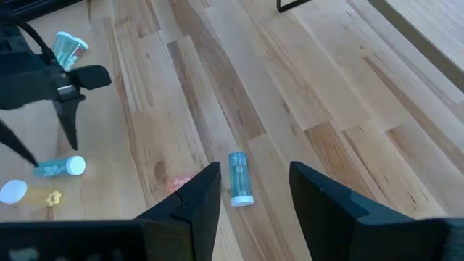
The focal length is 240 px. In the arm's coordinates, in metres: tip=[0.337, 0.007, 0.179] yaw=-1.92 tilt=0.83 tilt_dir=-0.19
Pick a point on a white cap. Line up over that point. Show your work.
White cap: at (13, 191)
Spot straight below the gripper: (272, 217)
Offset right in the picture ≈ -0.292 m
Offset up in the picture ≈ 0.022 m
Picture right, in the arm's axes = (cos(yaw), sin(yaw)) = (cos(-1.92), sin(-1.92)) = (-0.342, -0.940)
Picture up, in the arm's axes = (-sin(yaw), cos(yaw)) = (0.940, -0.342)
Move = offset right * picture right + offset up * picture up = -0.292 * (-0.342, -0.940) + 0.022 * (0.940, -0.342) = (0.121, 0.267) m
New position = tip + move = (0.337, 0.007) + (0.121, 0.267) = (0.458, 0.274) m
Distance to move = sqrt(0.121^2 + 0.267^2) = 0.293 m
Lined up before the move (within 0.02 m)? 0.293 >= 0.02, so no
